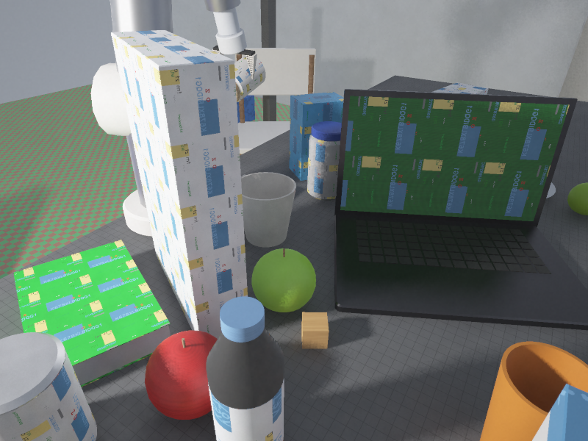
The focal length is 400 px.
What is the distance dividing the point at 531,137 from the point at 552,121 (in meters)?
0.033

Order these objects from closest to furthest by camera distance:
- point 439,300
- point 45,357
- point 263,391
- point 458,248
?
point 263,391
point 45,357
point 439,300
point 458,248

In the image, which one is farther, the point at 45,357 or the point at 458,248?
the point at 458,248

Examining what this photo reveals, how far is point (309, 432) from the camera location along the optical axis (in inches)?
14.41

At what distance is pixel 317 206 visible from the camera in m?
0.721

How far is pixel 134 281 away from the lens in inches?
19.17

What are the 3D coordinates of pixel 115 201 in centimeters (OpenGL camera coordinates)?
(-107.1, 11.7, -239.4)

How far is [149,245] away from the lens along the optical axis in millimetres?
610

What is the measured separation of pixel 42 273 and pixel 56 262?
0.080 feet

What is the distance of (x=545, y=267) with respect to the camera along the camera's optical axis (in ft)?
1.835

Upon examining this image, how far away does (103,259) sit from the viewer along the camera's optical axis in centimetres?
52.3

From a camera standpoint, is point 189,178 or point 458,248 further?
point 458,248

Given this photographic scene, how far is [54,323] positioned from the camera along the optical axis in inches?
16.83

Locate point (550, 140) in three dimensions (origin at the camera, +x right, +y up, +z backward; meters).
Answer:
(0.384, 0.120, -0.596)

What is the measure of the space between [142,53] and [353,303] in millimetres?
352

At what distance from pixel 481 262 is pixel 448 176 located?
14.7cm

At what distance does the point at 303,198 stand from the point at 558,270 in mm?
413

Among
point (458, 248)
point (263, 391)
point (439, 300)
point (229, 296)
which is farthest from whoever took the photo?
point (458, 248)

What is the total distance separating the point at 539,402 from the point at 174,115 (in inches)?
14.99

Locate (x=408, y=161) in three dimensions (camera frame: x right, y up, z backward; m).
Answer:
(0.180, 0.093, -0.626)

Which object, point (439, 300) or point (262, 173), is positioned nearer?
point (439, 300)

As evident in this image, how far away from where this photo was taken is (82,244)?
0.608 meters

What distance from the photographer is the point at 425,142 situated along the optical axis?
0.612m
